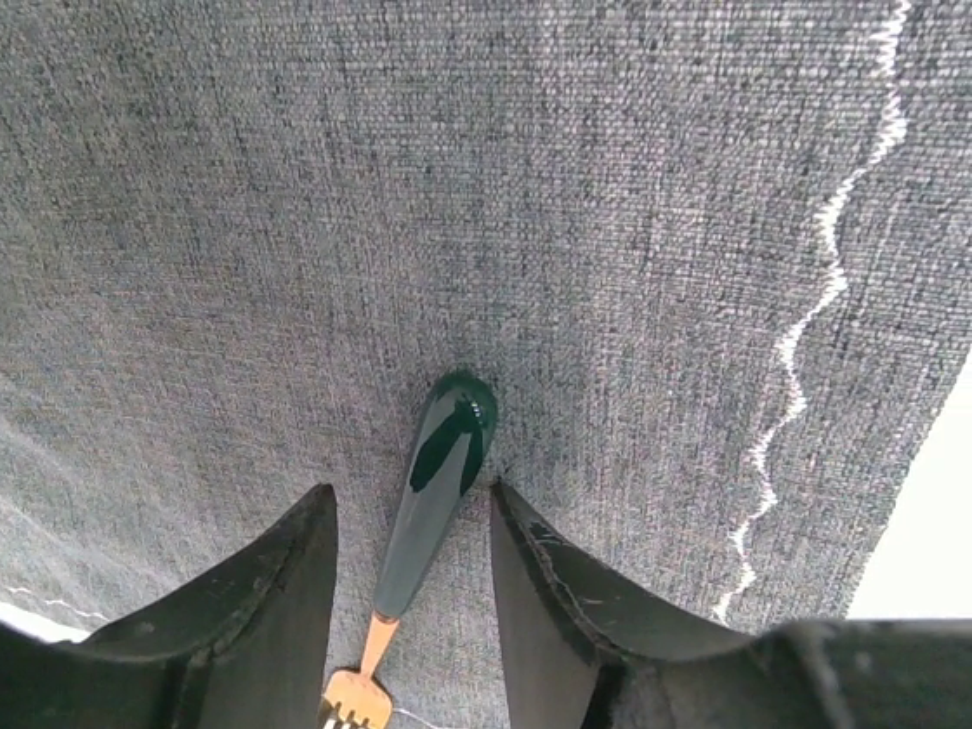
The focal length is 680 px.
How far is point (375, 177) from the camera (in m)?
0.114
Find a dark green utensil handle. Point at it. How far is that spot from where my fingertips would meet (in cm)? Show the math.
Where the fingertips would meet: pixel (411, 502), depth ≈ 14.9 cm
Dark green utensil handle: pixel (460, 408), depth ≈ 13.3 cm
Forward = object depth - fingertip depth = 13.3 - 14.9 = -1.6 cm
Right of the fingertips ≈ 1.0 cm
Down from the fingertips ≈ -2.0 cm
Distance = √(forward² + right² + down²) = √((-1.6)² + 1.0² + (-2.0)²) = 2.7 cm
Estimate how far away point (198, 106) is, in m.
0.119
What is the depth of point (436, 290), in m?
0.123
